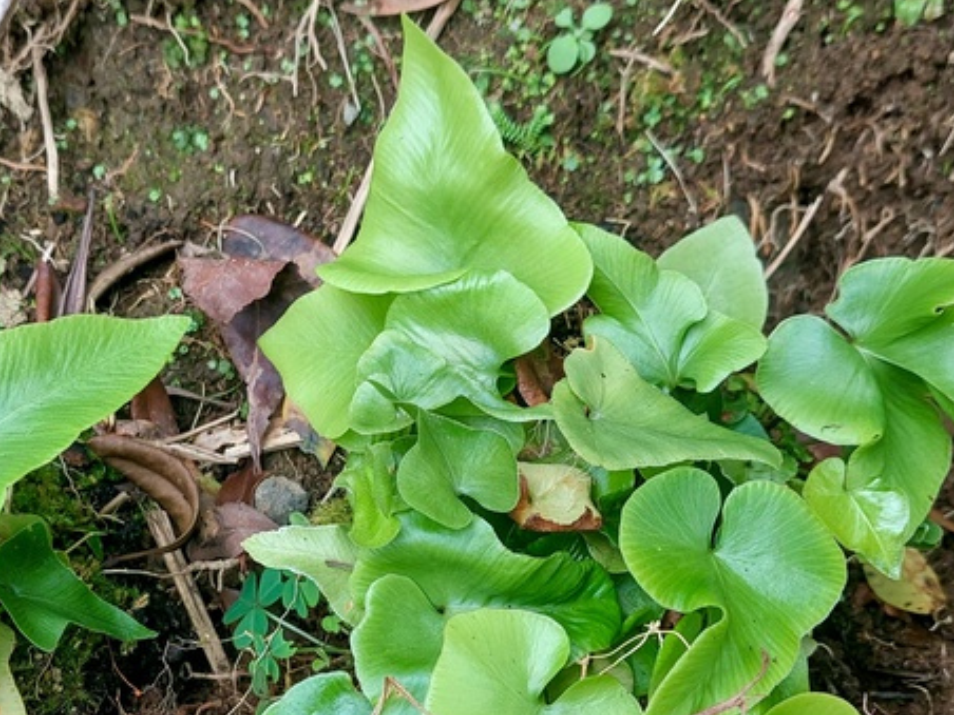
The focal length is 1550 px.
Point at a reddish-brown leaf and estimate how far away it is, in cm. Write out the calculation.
Location: (252, 300)
Opposite edges: (254, 216), (254, 458)
Apparent size = 458 − 216 = 242 px
Real size ≈ 10.2 cm
Depth = focal length × real size ÷ apparent size = 1550 × 10.2 ÷ 242 = 65.3 cm
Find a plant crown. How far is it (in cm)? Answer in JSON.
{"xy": [598, 526], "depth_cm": 57.5}
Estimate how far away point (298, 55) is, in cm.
65.9
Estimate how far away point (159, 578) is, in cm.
65.2
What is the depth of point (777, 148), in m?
0.64
